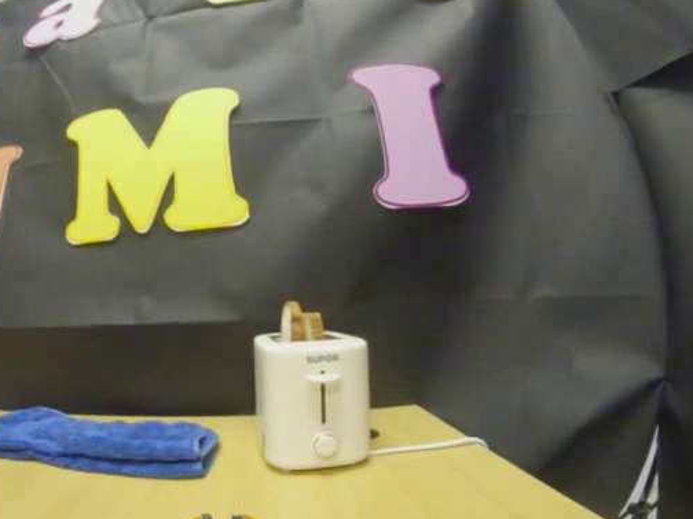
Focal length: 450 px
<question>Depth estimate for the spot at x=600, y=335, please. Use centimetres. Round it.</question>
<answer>Approximately 67 cm.</answer>
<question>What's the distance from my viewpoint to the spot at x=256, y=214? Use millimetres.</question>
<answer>725 mm or so.</answer>
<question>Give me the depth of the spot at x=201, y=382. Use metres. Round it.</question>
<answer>The spot at x=201, y=382 sits about 0.68 m away.</answer>
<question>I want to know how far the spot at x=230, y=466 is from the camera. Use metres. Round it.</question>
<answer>I'd say 0.46 m.</answer>
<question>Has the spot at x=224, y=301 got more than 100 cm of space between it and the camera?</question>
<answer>no</answer>
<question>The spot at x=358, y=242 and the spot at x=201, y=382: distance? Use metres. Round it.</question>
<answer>Approximately 0.37 m.</answer>
